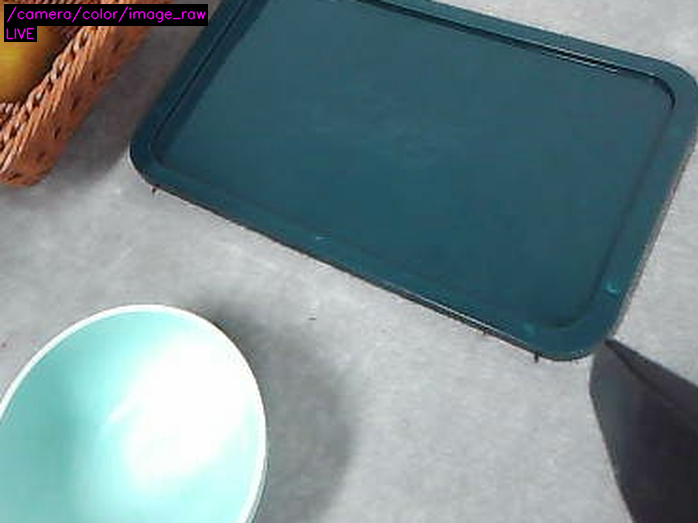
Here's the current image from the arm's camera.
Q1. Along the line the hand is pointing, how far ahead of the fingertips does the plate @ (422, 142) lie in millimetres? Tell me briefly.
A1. About 309 mm, forward only.

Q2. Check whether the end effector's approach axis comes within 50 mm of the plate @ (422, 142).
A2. No.

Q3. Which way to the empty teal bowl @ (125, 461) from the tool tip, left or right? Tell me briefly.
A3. Confirmed: left.

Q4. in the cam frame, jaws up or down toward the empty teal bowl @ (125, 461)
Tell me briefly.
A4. Down, in the camera frame.

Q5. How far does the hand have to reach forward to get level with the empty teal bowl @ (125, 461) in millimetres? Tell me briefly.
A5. 216 mm more.

